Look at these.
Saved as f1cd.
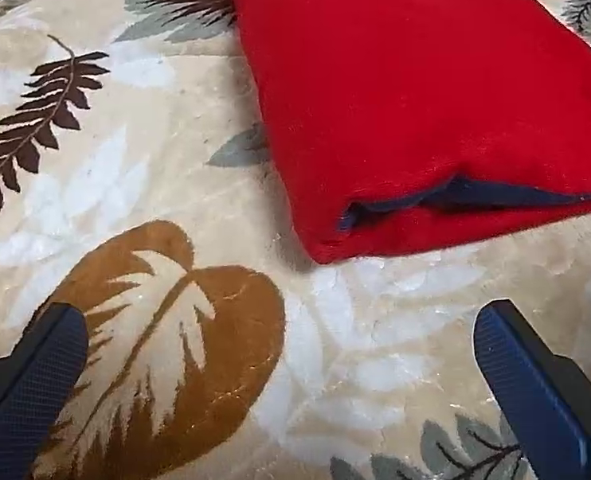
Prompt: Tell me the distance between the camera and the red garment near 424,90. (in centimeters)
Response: Its depth is about 20.3 centimeters.

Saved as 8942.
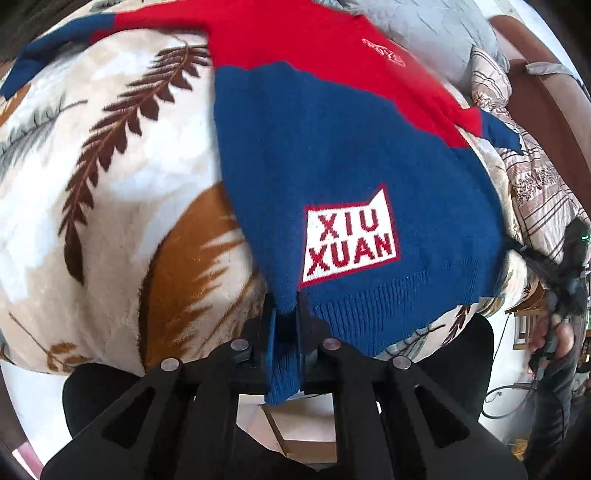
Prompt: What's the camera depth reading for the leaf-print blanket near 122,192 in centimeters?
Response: About 10.6 centimeters from the camera.

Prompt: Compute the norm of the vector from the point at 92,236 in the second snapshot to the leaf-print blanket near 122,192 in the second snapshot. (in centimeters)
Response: Roughly 3.1 centimeters.

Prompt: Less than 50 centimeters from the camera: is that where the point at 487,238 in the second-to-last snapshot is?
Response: Yes

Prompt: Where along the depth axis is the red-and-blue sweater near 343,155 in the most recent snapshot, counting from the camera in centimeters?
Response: 15.0 centimeters or so.

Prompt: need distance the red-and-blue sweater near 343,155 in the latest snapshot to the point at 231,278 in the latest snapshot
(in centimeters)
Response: I'd say 11.1 centimeters.

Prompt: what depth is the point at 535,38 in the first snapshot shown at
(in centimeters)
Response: Estimated at 24.0 centimeters.

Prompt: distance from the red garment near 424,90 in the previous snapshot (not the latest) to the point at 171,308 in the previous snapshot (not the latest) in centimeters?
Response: 14.5 centimeters

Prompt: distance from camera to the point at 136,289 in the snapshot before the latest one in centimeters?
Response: About 21.1 centimeters from the camera.

